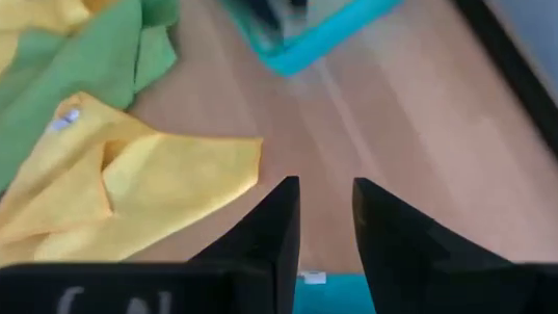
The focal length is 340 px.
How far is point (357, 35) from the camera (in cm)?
36.2
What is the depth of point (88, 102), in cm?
36.2
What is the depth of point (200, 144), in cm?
35.4
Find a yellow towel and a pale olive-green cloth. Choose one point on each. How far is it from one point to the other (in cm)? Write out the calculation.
Yellow towel: at (118, 181), depth ≈ 34.4 cm
Pale olive-green cloth: at (105, 61), depth ≈ 36.7 cm
Offset in the image plane ≈ 13.1 cm
Depth offset = 36.7 - 34.4 = 2.3 cm
Straight-line distance = √(offset in the image plane² + depth offset²) = √(13.1² + 2.3²) = 13.3 cm
